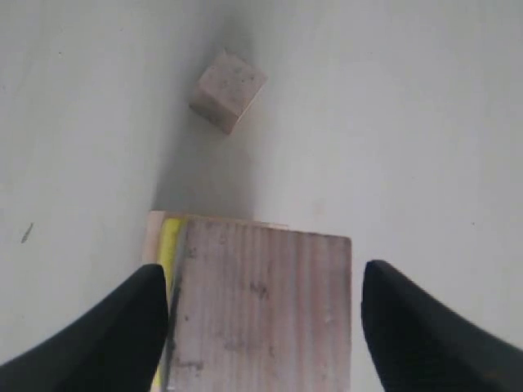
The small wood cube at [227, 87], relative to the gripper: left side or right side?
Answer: Left!
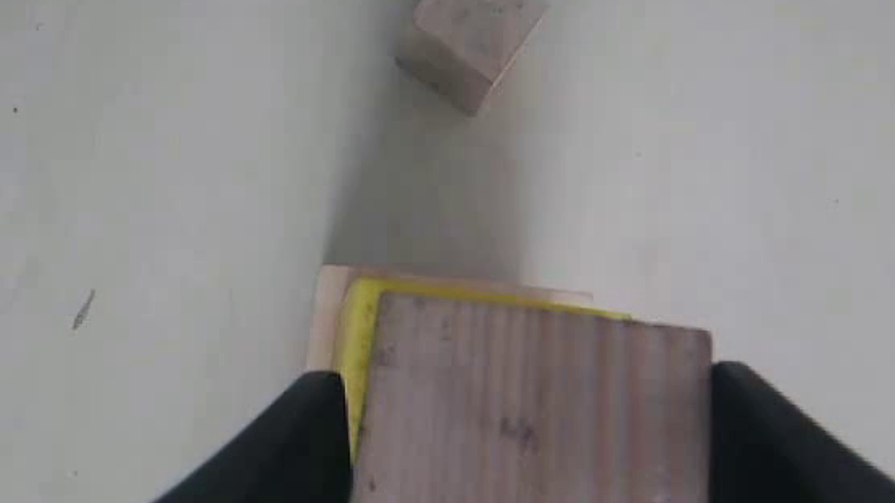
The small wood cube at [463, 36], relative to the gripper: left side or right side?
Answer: Left!
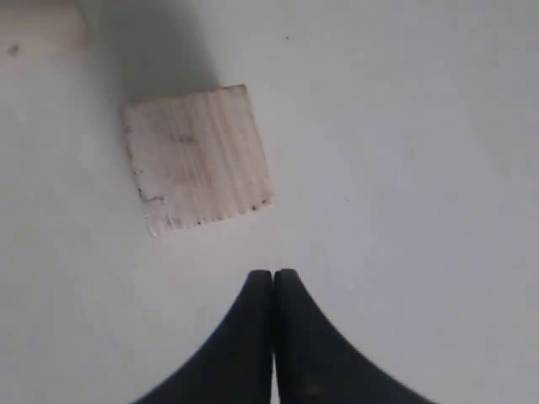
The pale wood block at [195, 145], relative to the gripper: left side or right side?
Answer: Left!
